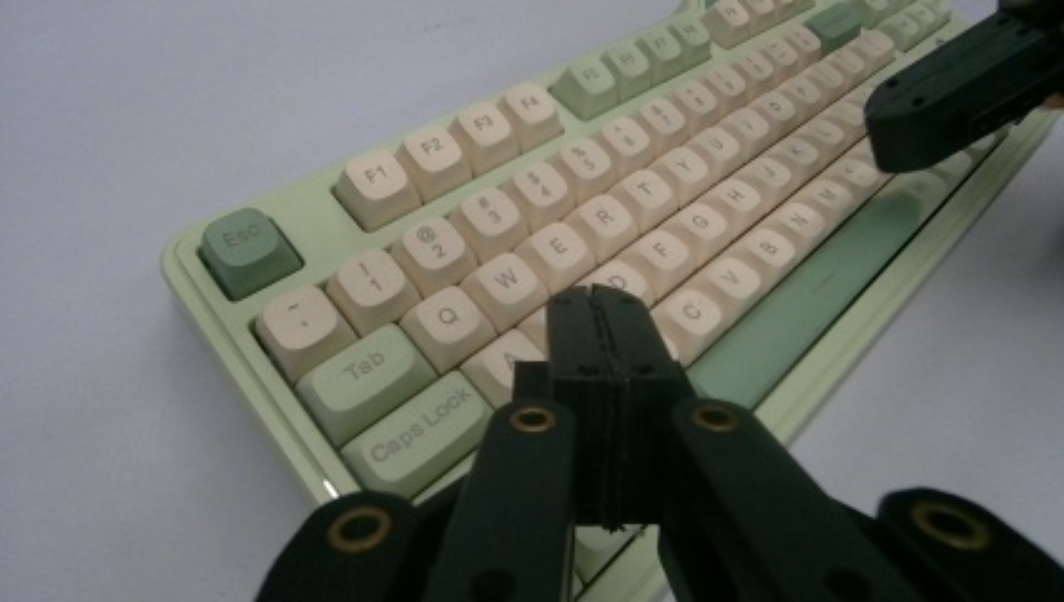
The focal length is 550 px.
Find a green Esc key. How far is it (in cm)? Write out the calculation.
Pixel: (249, 257)
Edge pixels: (208, 270), (279, 232)
Apparent size = √((279 − 208)² + (270 − 232)²) = 81 px
Real size ≈ 1.9 cm
Depth = focal length × real size ÷ apparent size = 550 × 1.9 ÷ 81 = 12.9 cm
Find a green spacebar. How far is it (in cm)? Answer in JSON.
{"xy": [744, 364], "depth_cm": 14.1}
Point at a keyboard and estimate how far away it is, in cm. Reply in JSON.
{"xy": [663, 174], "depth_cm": 17.7}
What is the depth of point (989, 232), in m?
0.22
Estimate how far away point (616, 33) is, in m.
0.28
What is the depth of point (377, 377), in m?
0.12
